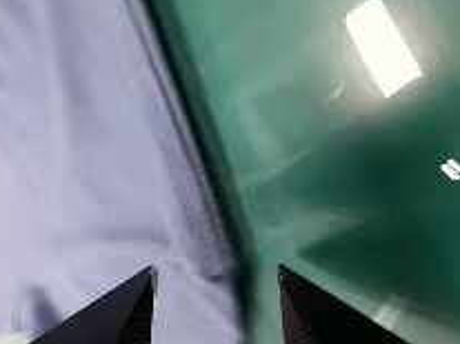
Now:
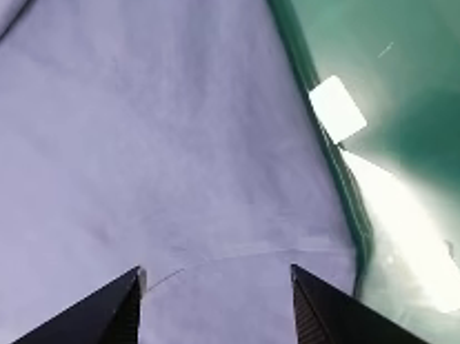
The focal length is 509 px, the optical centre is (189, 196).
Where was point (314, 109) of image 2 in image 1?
moved
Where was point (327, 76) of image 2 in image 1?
moved
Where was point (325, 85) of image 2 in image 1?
moved
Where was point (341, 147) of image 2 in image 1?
moved
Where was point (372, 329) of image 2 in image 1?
on the gripper
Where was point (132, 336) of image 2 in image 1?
on the gripper
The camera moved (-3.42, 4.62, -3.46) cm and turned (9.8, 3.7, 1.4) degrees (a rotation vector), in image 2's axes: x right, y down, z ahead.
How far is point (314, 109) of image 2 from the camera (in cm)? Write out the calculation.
Match in image 1: it moved, so can't triangulate
Depth by eye ≈ 19.8 cm
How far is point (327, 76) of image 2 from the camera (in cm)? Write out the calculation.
Match in image 1: it moved, so can't triangulate
Depth by eye ≈ 19.0 cm
